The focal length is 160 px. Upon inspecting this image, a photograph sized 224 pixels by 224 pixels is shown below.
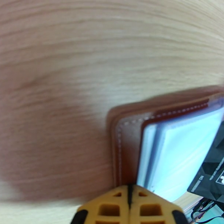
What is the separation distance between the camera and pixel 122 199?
71 millimetres

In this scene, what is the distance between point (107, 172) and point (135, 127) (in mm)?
32

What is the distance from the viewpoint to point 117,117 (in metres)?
0.062

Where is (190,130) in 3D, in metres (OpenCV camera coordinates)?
(0.038, 0.009, 0.068)

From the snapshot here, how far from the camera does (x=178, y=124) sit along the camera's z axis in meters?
0.063

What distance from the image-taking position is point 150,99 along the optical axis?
65mm

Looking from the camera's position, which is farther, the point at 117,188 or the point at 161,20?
the point at 117,188

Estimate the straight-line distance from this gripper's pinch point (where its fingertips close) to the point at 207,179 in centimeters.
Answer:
6.9

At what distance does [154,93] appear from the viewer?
0.064 meters

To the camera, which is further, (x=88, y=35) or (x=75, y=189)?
(x=75, y=189)

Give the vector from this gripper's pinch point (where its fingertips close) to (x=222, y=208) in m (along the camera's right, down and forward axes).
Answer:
(0.294, 0.225, 0.191)

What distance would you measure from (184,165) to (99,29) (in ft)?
0.293

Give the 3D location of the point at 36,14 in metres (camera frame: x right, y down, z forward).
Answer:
(-0.023, -0.028, 0.034)

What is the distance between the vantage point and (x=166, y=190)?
97 mm

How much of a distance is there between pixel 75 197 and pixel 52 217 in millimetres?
32

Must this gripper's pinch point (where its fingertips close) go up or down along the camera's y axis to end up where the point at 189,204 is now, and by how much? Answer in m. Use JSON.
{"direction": "down", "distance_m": 0.133}

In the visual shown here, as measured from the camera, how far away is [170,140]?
0.065m

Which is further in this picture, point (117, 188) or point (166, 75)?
point (117, 188)

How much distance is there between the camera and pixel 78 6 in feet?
0.122

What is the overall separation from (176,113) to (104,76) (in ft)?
0.126

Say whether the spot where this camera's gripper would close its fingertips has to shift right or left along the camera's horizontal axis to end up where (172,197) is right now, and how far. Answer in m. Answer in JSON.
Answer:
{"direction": "right", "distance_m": 0.040}

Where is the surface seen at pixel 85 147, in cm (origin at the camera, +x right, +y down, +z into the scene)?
(-1.2, 1.5, 6.4)

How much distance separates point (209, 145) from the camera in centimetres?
8.9

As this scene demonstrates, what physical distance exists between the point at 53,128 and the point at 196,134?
0.228 feet
